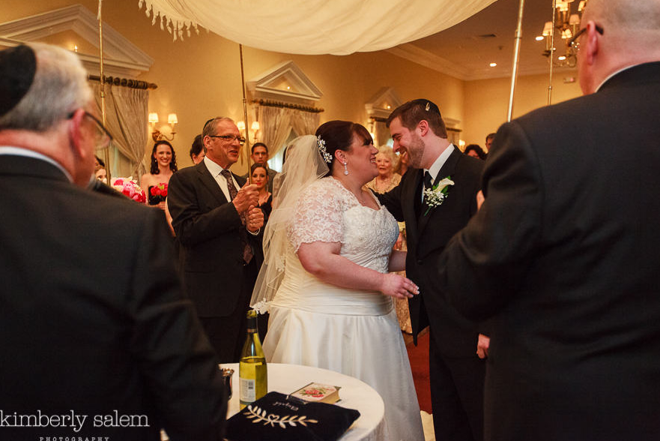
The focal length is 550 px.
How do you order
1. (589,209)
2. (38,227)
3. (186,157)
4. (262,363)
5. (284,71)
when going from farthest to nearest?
(284,71) > (186,157) > (262,363) > (589,209) > (38,227)

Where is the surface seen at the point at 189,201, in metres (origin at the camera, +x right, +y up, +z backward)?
(-0.86, 0.12, -3.39)

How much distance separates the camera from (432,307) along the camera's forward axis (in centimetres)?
243

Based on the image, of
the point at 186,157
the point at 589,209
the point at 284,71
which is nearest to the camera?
the point at 589,209

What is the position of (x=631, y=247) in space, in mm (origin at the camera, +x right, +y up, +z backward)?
(601, -55, -1098)

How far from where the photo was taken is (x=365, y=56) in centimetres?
1120

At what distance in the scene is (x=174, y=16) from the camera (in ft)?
8.66

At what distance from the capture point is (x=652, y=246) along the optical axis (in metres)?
1.10

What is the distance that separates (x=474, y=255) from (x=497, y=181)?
0.54 ft

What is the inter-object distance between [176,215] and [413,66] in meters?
10.5

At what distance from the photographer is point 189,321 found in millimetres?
991

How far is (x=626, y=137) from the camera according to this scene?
43.5 inches

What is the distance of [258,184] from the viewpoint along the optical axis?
4930 mm

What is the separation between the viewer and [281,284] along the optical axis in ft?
9.45

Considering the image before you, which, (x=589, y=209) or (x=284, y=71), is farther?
(x=284, y=71)

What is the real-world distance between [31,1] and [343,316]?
535 centimetres

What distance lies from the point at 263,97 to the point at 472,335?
721 centimetres

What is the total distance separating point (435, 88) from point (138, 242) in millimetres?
13621

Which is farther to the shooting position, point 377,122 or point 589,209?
point 377,122

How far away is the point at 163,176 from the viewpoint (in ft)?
19.3

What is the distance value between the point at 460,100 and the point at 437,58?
91.3 inches

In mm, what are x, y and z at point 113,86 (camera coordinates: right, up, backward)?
(-2572, 1589, -6605)
